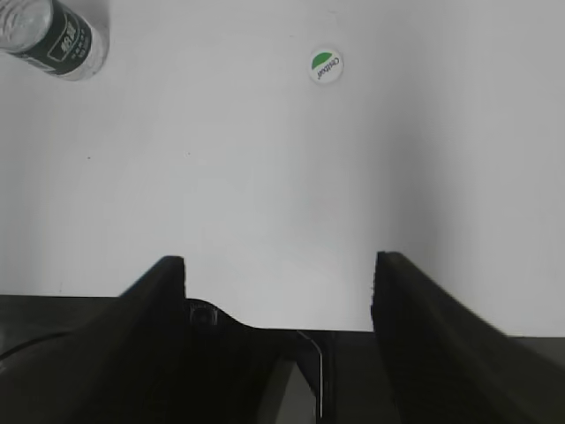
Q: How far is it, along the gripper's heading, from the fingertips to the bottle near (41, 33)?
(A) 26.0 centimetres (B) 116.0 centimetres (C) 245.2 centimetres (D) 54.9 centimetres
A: (A) 26.0 centimetres
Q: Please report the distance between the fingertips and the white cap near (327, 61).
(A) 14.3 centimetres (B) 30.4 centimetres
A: (B) 30.4 centimetres
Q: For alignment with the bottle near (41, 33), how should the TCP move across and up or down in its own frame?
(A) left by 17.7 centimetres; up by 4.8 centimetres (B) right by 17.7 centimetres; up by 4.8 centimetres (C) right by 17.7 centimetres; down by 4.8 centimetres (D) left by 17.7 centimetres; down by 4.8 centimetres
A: (A) left by 17.7 centimetres; up by 4.8 centimetres
